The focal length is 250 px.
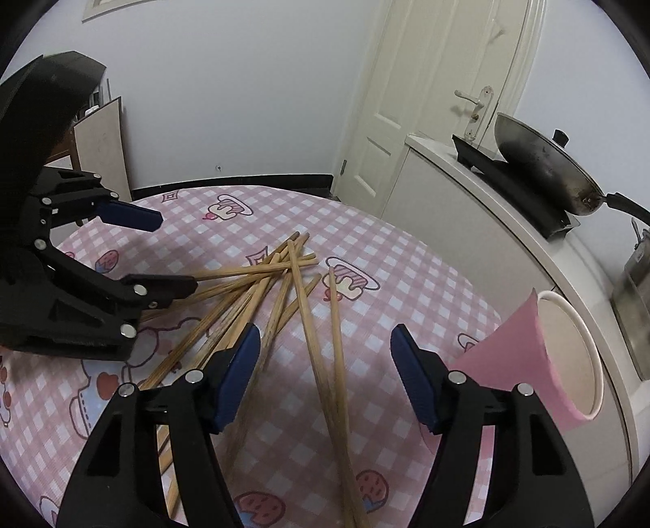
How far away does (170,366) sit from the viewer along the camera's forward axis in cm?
13.3

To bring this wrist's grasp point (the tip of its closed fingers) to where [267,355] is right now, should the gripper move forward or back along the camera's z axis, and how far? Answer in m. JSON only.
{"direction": "forward", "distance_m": 0.029}

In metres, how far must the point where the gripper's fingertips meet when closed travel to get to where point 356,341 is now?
0.060

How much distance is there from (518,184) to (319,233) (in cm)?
35.6

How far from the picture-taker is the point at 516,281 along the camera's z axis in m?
0.297

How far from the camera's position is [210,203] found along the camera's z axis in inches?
10.28

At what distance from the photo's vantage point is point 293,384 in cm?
14.8

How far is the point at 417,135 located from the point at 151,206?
43.99 inches

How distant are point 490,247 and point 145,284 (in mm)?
427

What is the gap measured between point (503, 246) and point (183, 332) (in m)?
0.415

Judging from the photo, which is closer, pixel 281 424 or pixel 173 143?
pixel 281 424

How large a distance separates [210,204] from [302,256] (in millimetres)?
130

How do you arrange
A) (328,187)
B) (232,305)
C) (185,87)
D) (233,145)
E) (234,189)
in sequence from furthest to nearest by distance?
1. (328,187)
2. (233,145)
3. (185,87)
4. (234,189)
5. (232,305)

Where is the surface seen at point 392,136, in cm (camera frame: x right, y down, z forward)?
(35.5, -66.0, 113.8)

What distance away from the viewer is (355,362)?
0.168 metres

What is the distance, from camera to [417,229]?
0.480 m

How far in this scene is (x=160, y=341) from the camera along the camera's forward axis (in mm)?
143

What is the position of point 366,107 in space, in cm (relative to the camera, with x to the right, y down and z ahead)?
(25.3, -93.3, 127.0)

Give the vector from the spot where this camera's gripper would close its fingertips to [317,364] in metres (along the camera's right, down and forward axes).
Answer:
(-0.005, 0.031, 0.032)

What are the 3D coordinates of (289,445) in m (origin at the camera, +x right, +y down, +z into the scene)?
(-0.020, 0.107, 0.119)

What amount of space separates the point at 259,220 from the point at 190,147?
52.18 inches

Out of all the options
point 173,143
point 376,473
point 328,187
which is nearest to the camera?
point 376,473

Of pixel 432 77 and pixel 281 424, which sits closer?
pixel 281 424

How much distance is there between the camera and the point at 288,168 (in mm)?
1562

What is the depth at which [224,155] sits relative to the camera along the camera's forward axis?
1.326 metres

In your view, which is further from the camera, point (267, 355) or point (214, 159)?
point (214, 159)

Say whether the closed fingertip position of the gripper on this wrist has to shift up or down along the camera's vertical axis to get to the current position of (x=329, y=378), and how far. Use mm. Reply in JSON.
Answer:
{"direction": "down", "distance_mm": 39}
